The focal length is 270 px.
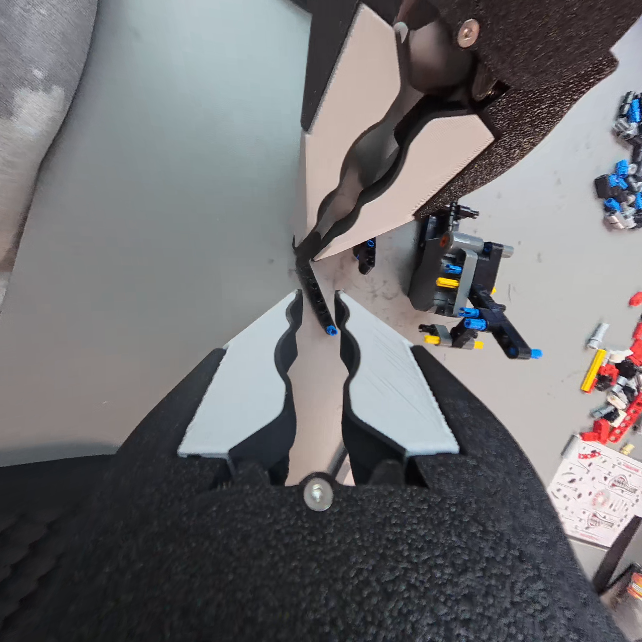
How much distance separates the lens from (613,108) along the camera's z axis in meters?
0.199

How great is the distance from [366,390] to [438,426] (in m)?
0.020

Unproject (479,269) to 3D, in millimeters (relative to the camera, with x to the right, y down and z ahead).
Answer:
(93, -30, 157)

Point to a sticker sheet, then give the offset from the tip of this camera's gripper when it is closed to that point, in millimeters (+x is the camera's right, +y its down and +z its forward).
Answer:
(597, 493), offset (288, 194, 128)

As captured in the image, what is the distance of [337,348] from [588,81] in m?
0.160

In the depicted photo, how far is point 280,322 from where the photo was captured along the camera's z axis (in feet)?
0.354

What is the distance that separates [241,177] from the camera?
15.7 centimetres

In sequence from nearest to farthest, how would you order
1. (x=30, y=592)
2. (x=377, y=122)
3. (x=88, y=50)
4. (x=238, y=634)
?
(x=238, y=634), (x=377, y=122), (x=88, y=50), (x=30, y=592)

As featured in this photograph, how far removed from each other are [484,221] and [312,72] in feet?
0.516

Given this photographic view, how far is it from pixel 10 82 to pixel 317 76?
0.408ft

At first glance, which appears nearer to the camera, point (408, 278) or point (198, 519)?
point (198, 519)

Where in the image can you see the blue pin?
(331, 331)

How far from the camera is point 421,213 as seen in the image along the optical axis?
0.422ft

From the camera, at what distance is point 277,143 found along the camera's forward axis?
158 millimetres

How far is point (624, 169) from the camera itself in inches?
7.98

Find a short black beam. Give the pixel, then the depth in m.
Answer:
(366, 257), 0.161 m

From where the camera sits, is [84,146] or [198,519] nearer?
[198,519]

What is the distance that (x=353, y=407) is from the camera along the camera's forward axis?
74 millimetres

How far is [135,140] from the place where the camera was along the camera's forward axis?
0.469 feet

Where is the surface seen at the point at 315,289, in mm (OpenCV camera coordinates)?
(-3, -20, 172)
